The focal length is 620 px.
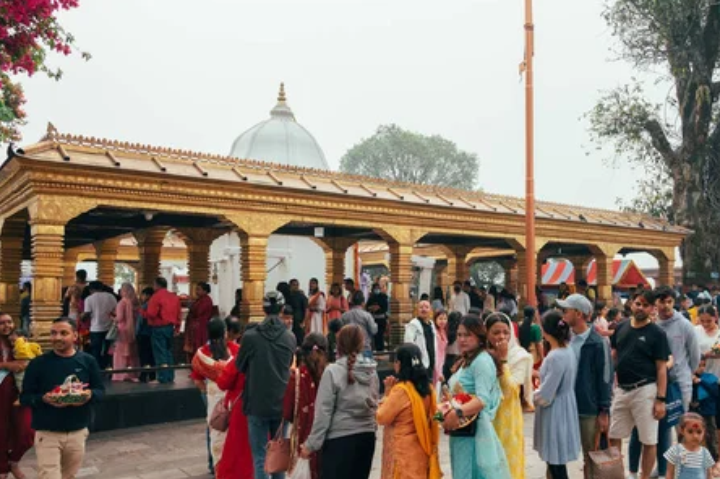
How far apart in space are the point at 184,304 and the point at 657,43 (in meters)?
16.8

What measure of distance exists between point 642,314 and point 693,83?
16540 mm

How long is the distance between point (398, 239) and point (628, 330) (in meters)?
7.29

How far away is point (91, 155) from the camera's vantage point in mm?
9462

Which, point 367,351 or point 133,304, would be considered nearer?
point 367,351

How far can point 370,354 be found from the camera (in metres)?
4.82

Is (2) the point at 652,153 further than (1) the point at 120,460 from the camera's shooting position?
Yes

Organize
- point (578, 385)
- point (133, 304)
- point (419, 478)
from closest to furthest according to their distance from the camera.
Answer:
point (419, 478) < point (578, 385) < point (133, 304)

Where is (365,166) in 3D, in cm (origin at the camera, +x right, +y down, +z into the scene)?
(50, -561, 4790)

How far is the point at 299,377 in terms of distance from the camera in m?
4.64

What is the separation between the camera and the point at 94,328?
10408mm

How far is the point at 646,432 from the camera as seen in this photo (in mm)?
5196

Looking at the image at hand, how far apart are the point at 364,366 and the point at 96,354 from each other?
7765mm

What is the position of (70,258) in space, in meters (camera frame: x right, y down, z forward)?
(-7.98, 0.56, 17.74)

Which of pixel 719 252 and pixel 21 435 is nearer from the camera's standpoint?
pixel 21 435

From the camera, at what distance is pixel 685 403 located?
547 centimetres

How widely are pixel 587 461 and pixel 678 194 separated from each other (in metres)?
17.2

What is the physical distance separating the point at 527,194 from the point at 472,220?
3061mm

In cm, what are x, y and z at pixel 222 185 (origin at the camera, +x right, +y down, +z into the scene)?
(-219, -85, 1015)

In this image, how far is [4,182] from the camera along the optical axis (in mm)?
9704

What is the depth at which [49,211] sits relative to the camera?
8.68 meters

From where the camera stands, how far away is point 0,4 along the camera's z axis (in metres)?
5.39

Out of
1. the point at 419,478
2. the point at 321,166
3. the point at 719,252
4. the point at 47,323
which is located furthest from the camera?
the point at 321,166
